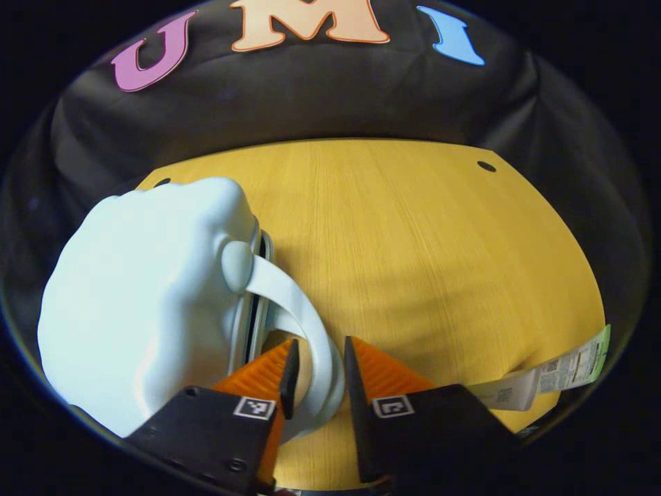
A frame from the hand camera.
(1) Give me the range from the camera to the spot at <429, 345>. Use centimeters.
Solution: 19.2
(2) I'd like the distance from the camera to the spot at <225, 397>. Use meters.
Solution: 0.061
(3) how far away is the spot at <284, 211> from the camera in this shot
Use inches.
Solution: 12.9
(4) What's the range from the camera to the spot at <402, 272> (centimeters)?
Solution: 25.1
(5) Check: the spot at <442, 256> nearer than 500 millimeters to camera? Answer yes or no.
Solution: Yes
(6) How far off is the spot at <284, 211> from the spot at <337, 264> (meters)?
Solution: 0.133
